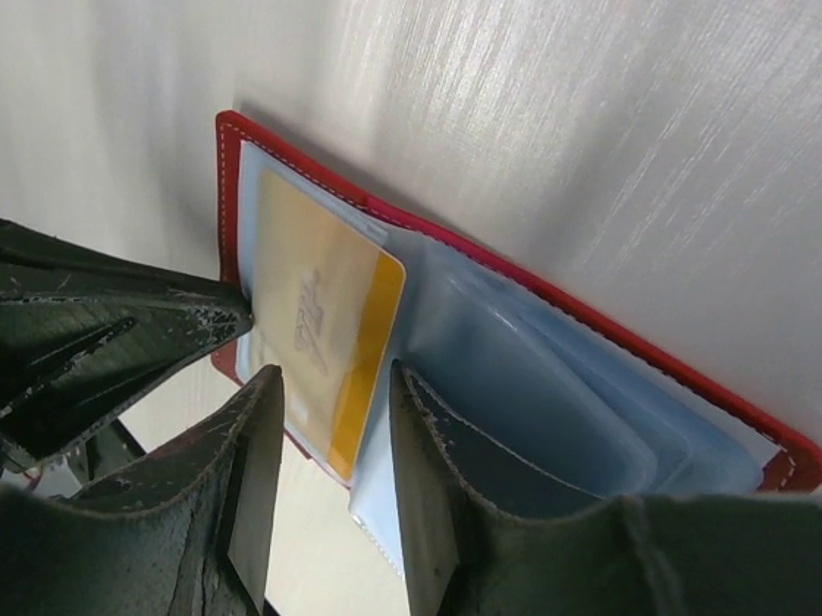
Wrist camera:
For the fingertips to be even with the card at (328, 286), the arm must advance 2 centimeters.
